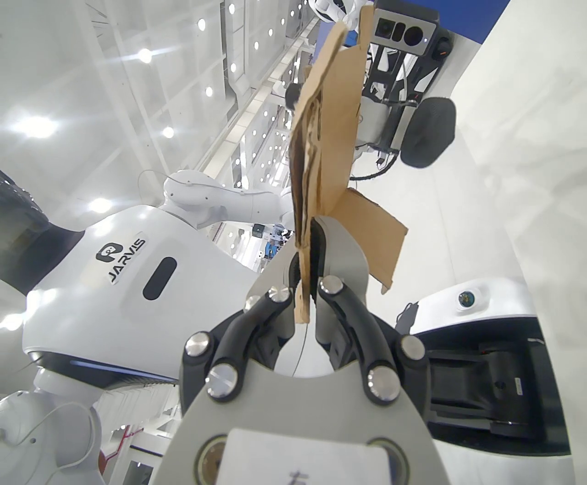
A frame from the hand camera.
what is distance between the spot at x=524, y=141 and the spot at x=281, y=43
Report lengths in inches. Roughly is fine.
Roughly 344 inches.
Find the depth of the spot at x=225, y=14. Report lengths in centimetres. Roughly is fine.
The depth is 462 centimetres.
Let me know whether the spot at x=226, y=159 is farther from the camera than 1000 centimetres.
no
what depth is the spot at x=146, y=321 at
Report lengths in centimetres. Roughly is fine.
Depth: 29 centimetres.
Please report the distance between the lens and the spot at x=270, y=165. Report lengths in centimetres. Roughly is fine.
It's about 693 centimetres away.
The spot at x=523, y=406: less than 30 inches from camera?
yes
